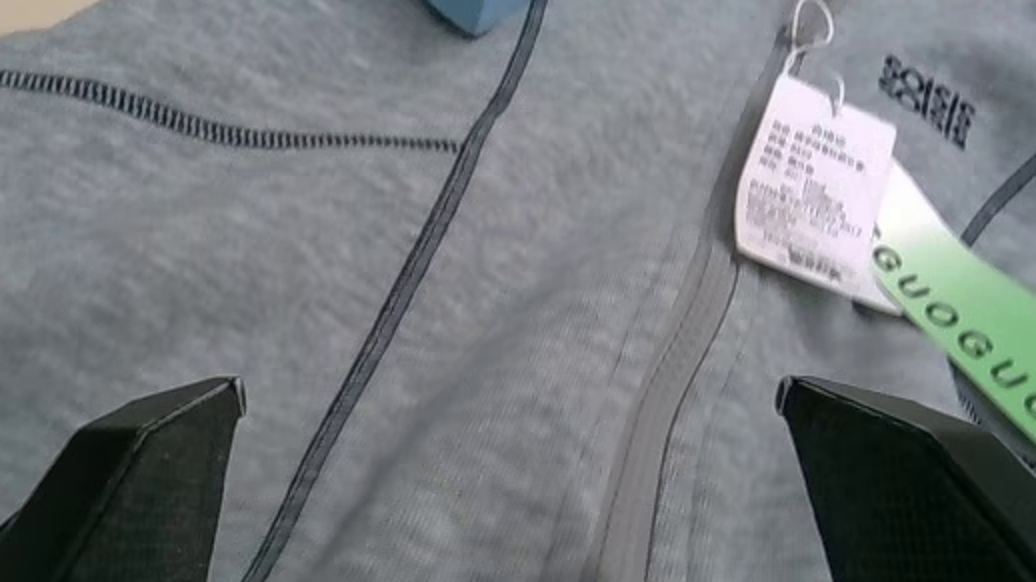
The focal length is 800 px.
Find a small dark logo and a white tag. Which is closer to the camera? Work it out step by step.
Small dark logo: pixel (917, 91), depth ~ 28.2 cm
White tag: pixel (815, 175), depth ~ 23.4 cm
Comparison: 23.4 < 28.2
Closer: white tag
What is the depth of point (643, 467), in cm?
14.1
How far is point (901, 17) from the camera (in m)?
0.303
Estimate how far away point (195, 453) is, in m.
0.085
